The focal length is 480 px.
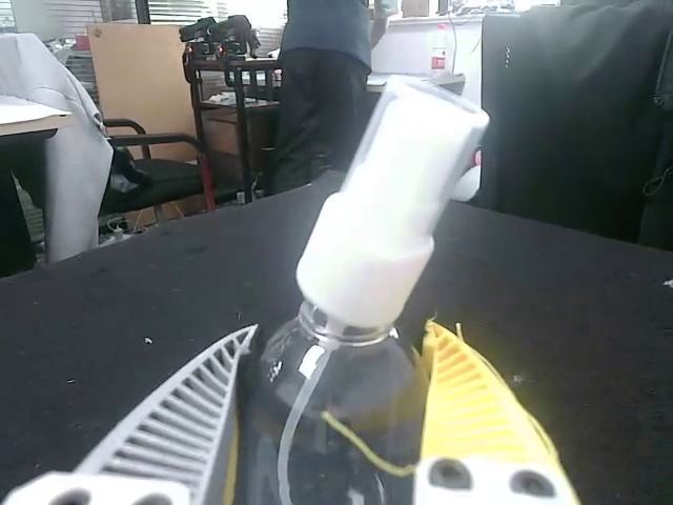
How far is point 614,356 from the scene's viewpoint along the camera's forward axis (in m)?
0.272

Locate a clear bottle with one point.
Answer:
[315,421]

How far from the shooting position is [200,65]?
2321 mm

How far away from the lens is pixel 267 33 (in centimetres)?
284.2

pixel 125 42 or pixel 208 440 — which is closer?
pixel 208 440

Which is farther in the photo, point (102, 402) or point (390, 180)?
point (102, 402)

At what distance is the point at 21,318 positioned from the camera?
0.312 metres

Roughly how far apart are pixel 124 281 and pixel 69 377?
0.362ft

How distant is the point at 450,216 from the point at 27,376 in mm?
372

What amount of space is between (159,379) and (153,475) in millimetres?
188

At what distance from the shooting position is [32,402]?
0.784 ft

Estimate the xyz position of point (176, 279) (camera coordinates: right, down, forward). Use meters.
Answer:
(-0.111, 0.024, 0.358)

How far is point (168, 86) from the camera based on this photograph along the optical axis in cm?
242.4

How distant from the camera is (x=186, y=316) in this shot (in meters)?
0.312

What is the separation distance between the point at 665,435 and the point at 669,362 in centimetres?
6.4

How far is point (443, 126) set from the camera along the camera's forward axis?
0.083m

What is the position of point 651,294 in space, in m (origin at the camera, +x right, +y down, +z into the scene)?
(0.226, 0.033, 0.332)

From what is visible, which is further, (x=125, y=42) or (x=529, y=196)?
(x=125, y=42)
